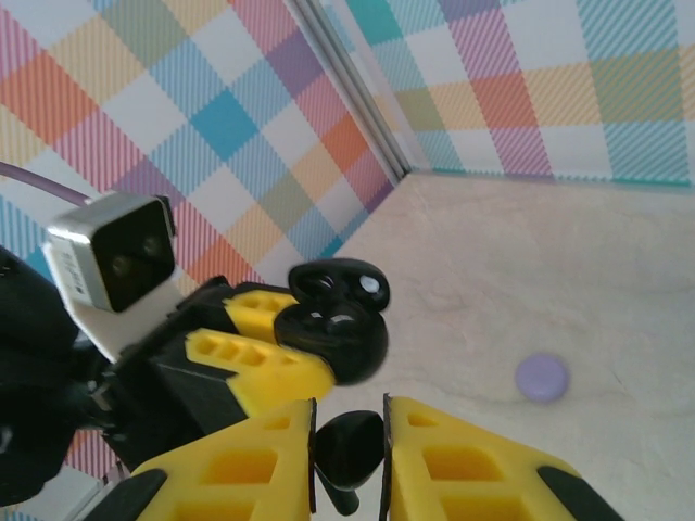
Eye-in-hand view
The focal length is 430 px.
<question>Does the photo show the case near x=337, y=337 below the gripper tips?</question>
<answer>No.</answer>
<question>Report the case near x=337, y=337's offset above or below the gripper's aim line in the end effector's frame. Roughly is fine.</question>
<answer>It's 3 cm down.</answer>
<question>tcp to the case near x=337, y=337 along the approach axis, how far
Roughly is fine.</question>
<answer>7 cm in the pointing direction.</answer>
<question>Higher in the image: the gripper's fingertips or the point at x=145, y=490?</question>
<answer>In the image, the gripper's fingertips appear higher than the point at x=145, y=490.</answer>
